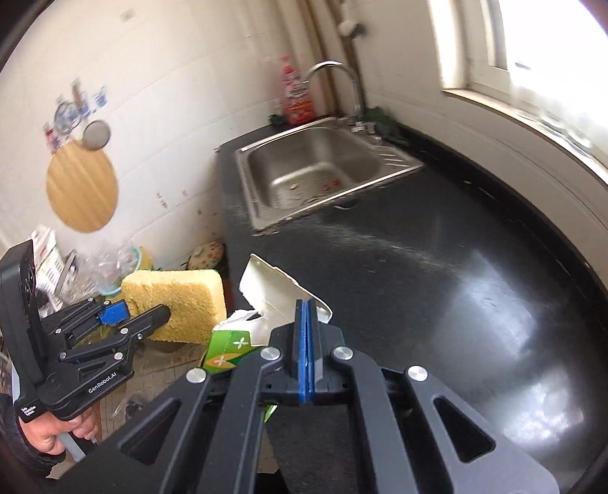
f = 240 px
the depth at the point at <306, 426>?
0.20 m

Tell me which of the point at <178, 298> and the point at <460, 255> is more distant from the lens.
the point at <460, 255>

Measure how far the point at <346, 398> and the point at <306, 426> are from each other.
0.20 m

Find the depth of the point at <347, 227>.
0.39 m

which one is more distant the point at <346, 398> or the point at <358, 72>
the point at <358, 72>

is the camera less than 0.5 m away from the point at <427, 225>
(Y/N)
Y

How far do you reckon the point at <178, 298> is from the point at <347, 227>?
0.29 m

